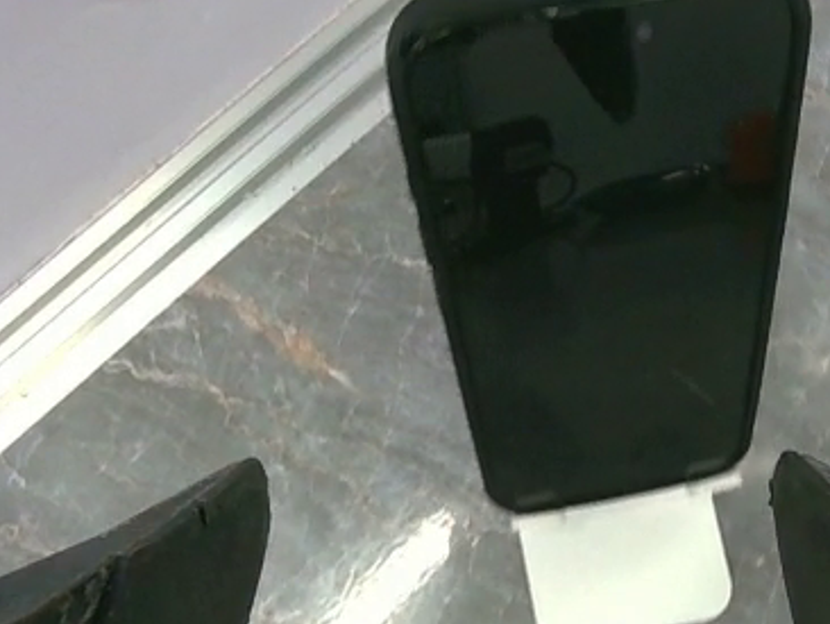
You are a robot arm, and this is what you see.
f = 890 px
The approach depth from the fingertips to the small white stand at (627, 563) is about 0.059 metres.
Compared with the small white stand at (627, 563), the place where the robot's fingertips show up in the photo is higher.
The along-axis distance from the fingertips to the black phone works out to 0.055 metres.
